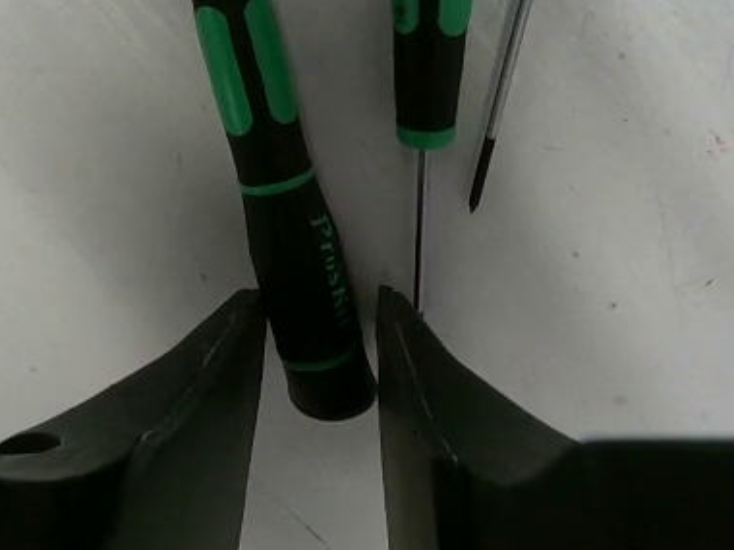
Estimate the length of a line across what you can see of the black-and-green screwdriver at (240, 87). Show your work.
Real span ≈ 1.2 cm
Edge pixels: (215, 94), (287, 75)
Span in the image = √((287 − 215)² + (94 − 75)²) = 74 px
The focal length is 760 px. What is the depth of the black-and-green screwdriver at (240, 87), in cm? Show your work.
Depth = focal length × real span / span in the image = 760 × 1.2 / 74 = 12.3 cm
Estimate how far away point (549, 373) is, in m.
0.154
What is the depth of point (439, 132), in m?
0.124
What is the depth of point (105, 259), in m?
0.152
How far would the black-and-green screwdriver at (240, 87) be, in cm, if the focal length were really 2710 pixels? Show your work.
Depth = focal length × real span / span in the image = 2710 × 1.2 / 74 = 43.9 cm
